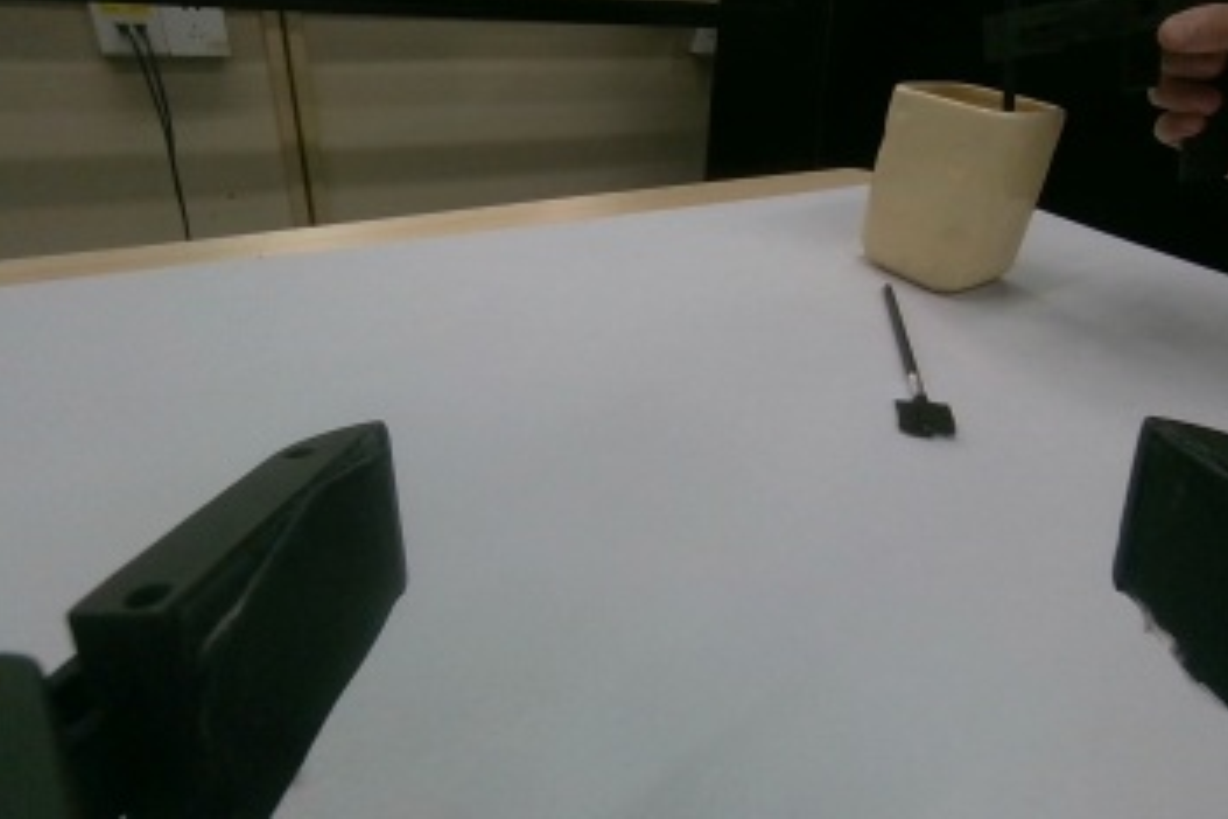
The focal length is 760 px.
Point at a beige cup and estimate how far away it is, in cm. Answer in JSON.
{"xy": [967, 148], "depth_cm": 42.3}
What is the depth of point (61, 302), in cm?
34.3
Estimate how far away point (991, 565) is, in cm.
26.5
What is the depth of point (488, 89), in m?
1.52
